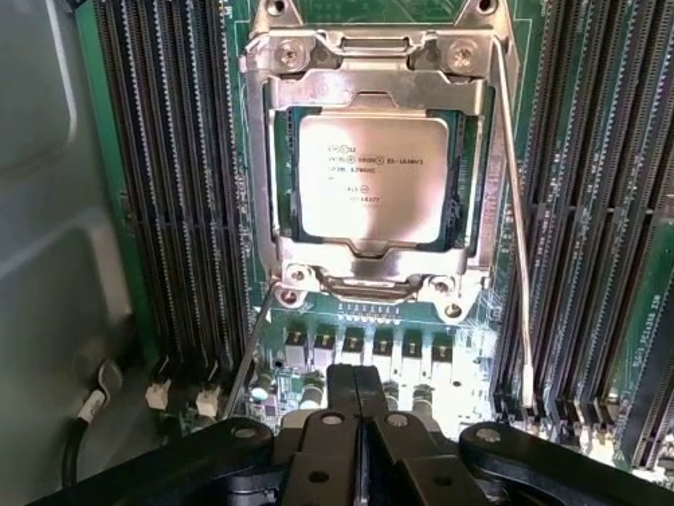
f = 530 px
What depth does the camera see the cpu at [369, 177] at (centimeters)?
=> 16 centimeters
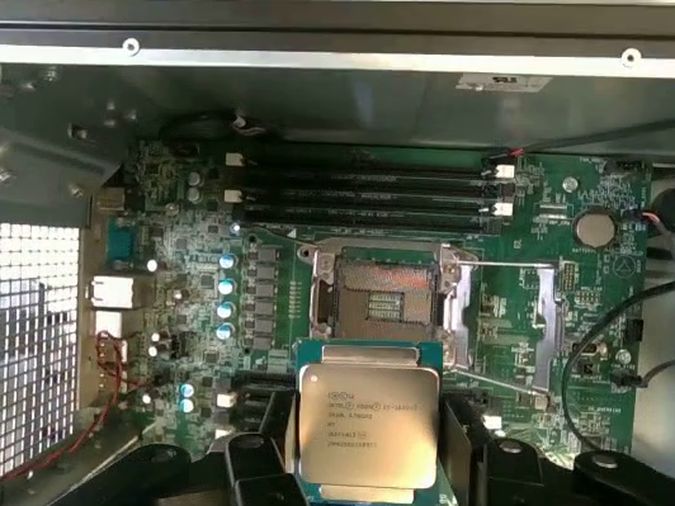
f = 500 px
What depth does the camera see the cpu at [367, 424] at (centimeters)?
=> 14 centimeters
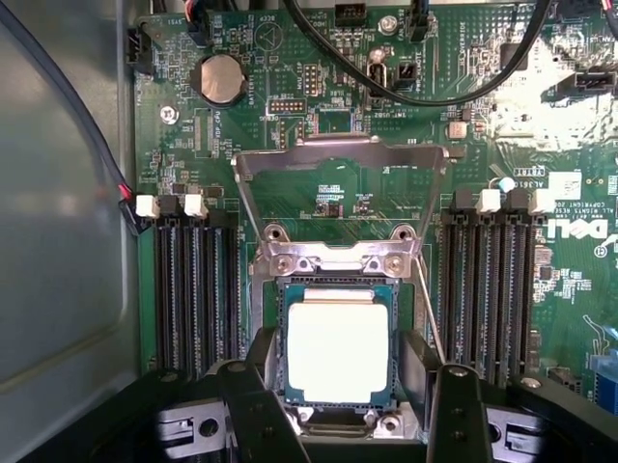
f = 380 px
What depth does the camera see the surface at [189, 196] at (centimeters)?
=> 15 centimeters
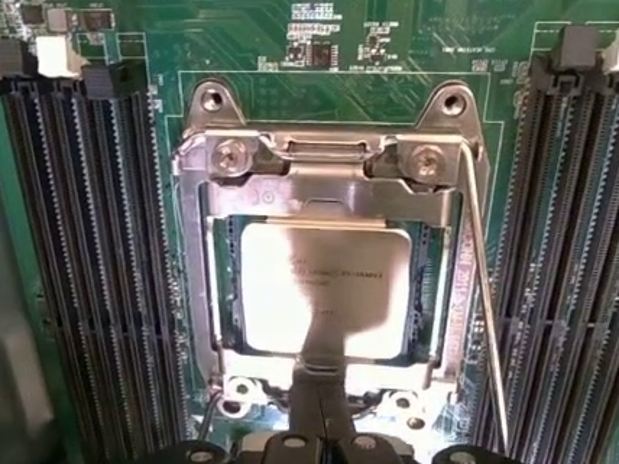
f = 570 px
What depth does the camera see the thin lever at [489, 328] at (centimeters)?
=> 15 centimeters
